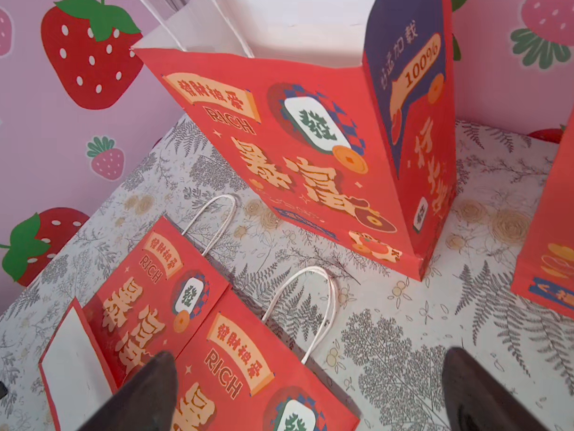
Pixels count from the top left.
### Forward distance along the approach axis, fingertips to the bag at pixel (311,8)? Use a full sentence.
The bag at pixel (311,8) lies ahead of the gripper tips, along the gripper axis, by 23.2cm.

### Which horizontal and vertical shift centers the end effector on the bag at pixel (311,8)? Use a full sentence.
To aim the arm at the bag at pixel (311,8), jog it 0.0cm to the right and 9.5cm up.

